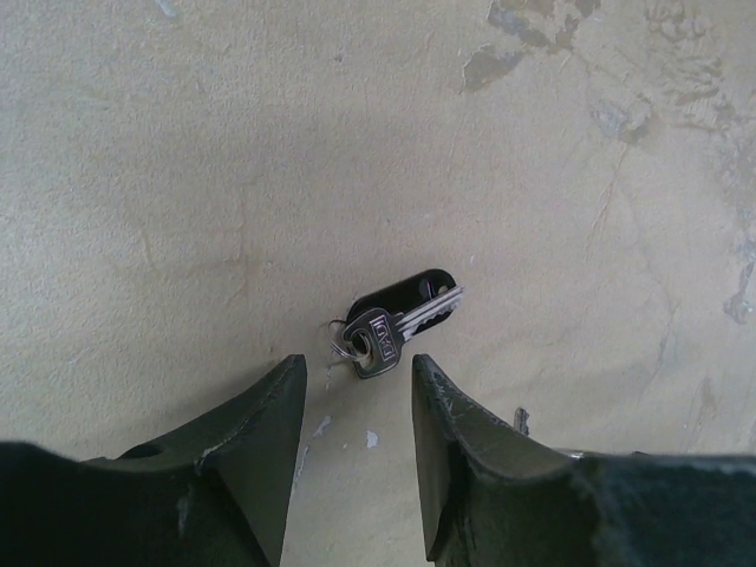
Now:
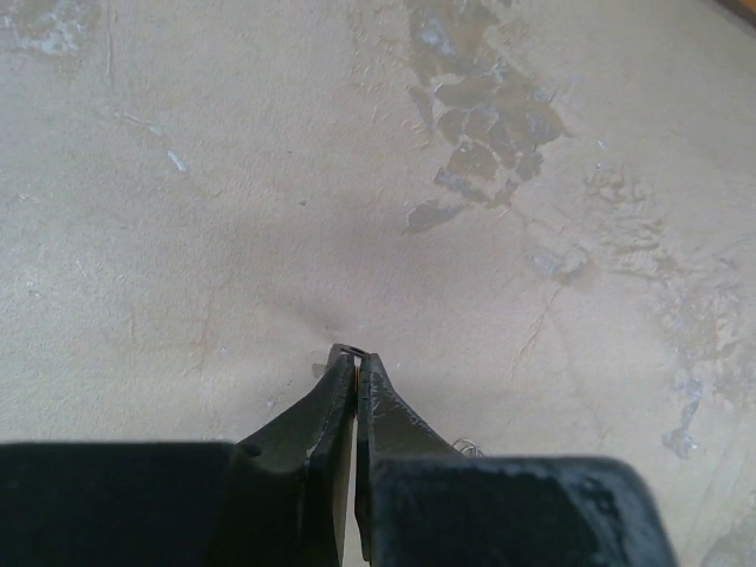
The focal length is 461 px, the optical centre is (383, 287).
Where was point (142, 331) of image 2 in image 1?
[161, 253]
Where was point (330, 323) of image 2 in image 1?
[391, 215]
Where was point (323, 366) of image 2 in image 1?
[390, 271]
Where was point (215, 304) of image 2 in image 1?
[249, 205]
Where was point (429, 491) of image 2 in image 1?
on the gripper
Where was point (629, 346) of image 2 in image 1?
[692, 210]
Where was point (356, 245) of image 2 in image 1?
[408, 111]
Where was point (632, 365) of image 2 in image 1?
[696, 231]
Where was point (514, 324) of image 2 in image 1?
[585, 196]
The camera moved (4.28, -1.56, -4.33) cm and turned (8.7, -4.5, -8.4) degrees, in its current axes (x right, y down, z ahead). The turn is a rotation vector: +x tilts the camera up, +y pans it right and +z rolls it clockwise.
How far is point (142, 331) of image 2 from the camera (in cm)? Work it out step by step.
Match in image 1: (161, 253)
Lens distortion: small
With the camera's turn undone = (161, 253) rotated by (-8.7, 4.5, 8.4) degrees = (207, 295)
Shift in x = 207 - 142 = 65 px
Pixels from centre = 207 - 383 = -176 px
Depth = (focal length × move right - pixels from centre × move ahead) / shift = (461 × 4.28 - (-176) × (-4.33)) / 65 = (1973.08 - 762.08) / 65 = 1211 / 65 = 18.6 cm
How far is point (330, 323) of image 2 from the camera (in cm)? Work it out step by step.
Match in image 1: (391, 215)
Lens distortion: small
With the camera's turn undone = (391, 215) rotated by (-8.7, 4.5, 8.4) degrees = (432, 290)
Shift in x = 432 - 330 = 102 px
Pixels from centre = 432 - 383 = 49 px
Depth = (focal length × move right - pixels from centre × move ahead) / shift = (461 × 4.28 - 49 × (-4.33)) / 102 = (1973.08 - (-212.17)) / 102 = 2185.25 / 102 = 21.4 cm
